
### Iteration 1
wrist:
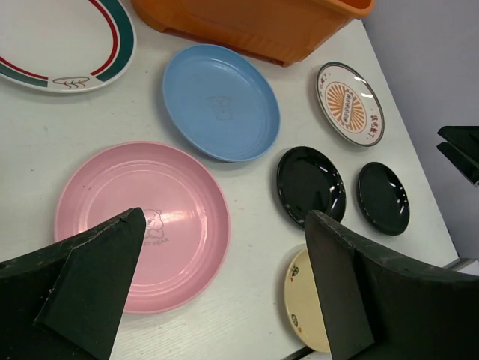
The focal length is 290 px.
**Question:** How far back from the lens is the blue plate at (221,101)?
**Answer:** 0.468m

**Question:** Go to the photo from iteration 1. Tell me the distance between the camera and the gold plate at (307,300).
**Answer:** 0.434m


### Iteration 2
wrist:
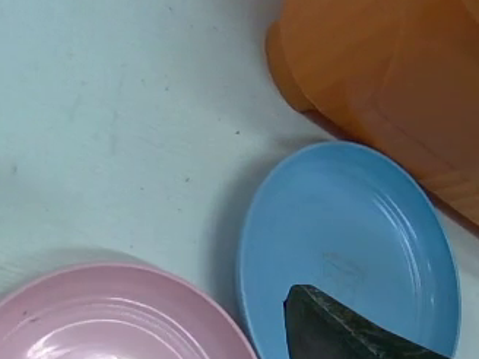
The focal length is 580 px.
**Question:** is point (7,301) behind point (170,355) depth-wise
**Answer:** No

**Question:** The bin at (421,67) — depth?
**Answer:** 0.356m

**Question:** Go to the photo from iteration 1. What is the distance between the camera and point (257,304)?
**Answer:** 0.397m

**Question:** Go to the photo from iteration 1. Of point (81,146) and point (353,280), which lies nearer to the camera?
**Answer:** Point (353,280)

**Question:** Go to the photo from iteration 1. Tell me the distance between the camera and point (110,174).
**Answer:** 0.351m

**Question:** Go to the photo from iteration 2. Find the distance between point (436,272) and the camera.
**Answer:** 0.465m

